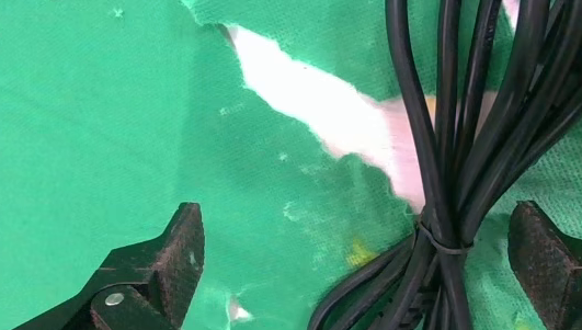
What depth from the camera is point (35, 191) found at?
0.254 metres

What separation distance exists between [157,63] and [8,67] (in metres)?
0.082

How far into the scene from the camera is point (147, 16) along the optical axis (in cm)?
19.7

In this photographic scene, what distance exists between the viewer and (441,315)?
171 mm

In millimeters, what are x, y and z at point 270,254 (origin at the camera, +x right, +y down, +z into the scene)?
(-9, 40, 211)

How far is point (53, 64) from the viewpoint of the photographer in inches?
8.75

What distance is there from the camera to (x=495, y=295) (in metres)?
0.177

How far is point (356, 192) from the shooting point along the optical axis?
186 millimetres

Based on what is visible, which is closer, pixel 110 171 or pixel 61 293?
pixel 110 171

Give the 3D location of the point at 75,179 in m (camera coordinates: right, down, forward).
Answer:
(-0.105, 0.007, 0.241)

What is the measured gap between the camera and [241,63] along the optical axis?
0.614 feet

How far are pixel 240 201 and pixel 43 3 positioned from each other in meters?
0.118

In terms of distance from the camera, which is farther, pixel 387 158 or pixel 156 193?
pixel 156 193

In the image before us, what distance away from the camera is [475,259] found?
0.175m

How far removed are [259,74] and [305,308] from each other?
105 mm

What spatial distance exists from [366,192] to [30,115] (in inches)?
6.53

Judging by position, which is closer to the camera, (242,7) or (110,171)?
(242,7)
